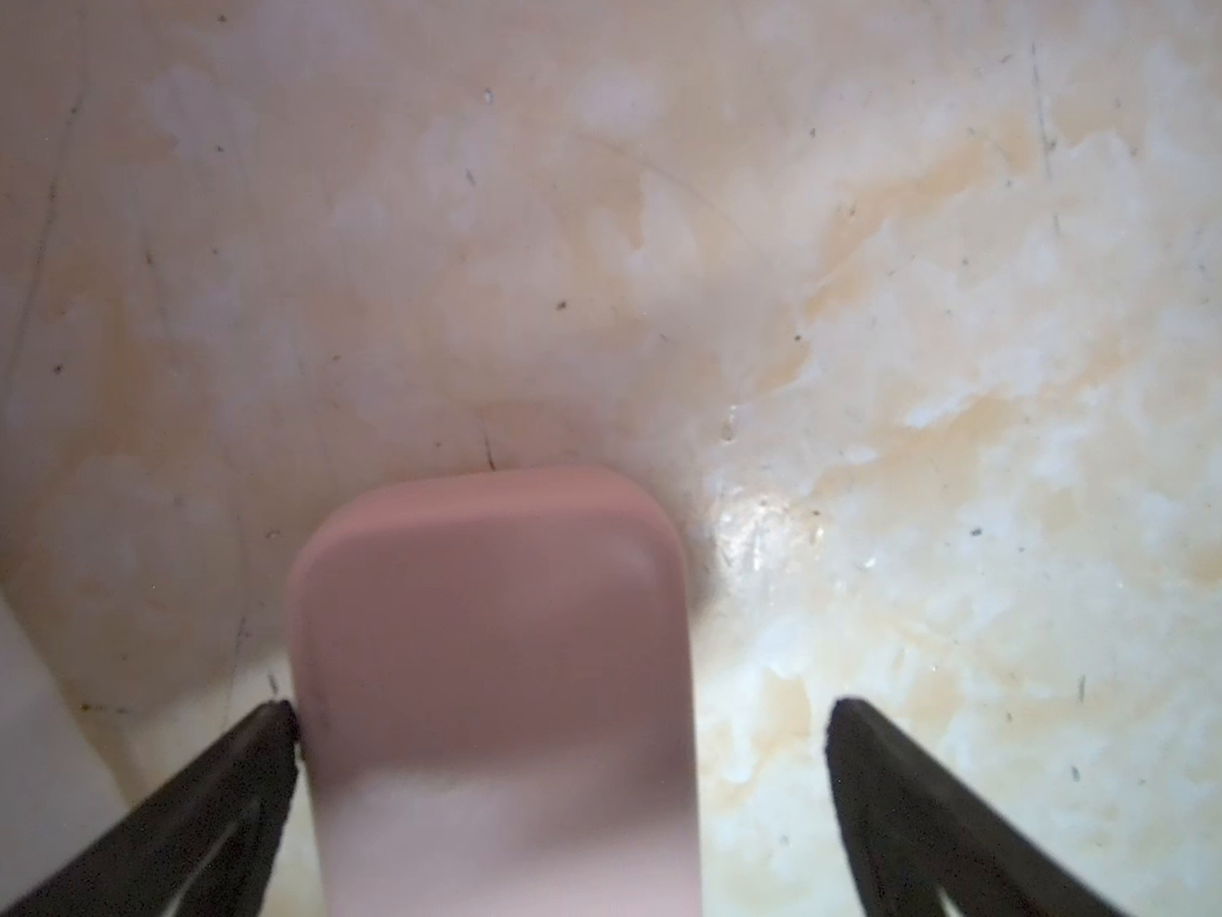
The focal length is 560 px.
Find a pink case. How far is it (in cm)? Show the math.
Pixel: (492, 664)
Edges: (298, 708), (690, 688)
Apparent size = sqrt((690 - 298)^2 + (708 - 688)^2) = 393 px
Actual size ≈ 6.7 cm
Distance = focal length * actual size / apparent size = 560 * 6.7 / 393 = 9.5 cm
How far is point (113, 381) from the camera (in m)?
0.111
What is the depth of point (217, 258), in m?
0.109
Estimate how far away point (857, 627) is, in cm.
13.0
